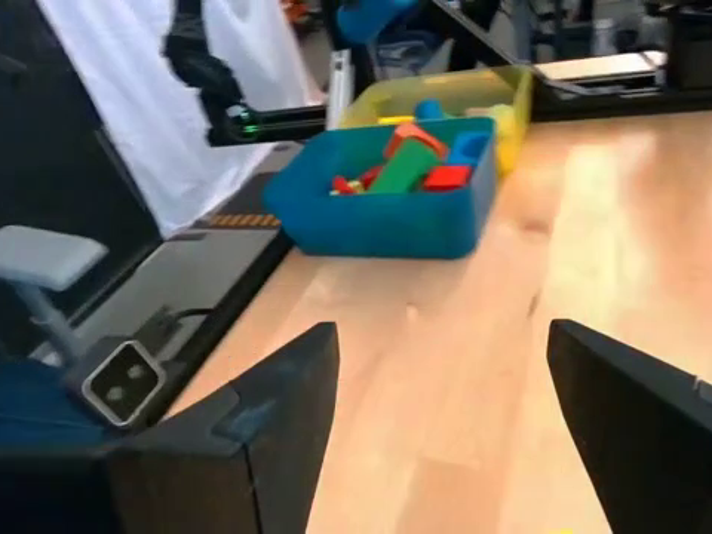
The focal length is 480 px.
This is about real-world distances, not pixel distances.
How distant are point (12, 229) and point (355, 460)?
34.71 inches

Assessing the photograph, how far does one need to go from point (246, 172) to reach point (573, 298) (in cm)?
283.1

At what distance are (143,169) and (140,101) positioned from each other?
0.31 m

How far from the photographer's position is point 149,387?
339 millimetres

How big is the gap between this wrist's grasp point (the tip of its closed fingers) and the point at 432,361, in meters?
0.21

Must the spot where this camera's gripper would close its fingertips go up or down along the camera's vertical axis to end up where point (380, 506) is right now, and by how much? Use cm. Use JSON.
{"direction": "down", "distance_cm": 10.5}

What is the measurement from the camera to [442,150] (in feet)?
1.33

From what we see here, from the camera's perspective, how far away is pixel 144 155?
235.5 centimetres

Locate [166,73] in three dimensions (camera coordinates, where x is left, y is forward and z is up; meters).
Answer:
(0.916, 2.401, 0.943)

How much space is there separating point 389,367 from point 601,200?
0.764ft

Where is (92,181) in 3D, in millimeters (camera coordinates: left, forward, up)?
(1131, 2148, 368)

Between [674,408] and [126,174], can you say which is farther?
[126,174]

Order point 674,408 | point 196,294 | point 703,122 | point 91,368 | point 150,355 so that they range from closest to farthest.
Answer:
point 674,408 < point 91,368 < point 150,355 < point 703,122 < point 196,294

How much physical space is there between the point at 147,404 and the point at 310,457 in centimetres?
29.0

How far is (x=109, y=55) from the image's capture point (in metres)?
2.15

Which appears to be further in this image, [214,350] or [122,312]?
[122,312]

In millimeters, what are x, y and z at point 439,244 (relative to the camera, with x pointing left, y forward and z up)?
(-66, 373, 18)

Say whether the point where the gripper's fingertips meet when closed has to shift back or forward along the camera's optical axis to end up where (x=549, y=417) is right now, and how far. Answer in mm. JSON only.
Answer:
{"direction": "forward", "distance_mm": 147}

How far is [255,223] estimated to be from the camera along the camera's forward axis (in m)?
2.40

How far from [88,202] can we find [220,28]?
3.698 ft

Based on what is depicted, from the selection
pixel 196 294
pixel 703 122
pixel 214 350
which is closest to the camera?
pixel 214 350

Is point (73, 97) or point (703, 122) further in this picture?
point (73, 97)

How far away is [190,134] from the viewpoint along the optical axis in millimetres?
2569

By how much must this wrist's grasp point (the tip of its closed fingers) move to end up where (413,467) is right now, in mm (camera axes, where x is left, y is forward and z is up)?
(-13, 148, -89)

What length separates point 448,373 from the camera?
0.978 feet

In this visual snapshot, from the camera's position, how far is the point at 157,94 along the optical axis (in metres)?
2.37

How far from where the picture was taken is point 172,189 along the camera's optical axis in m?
2.50
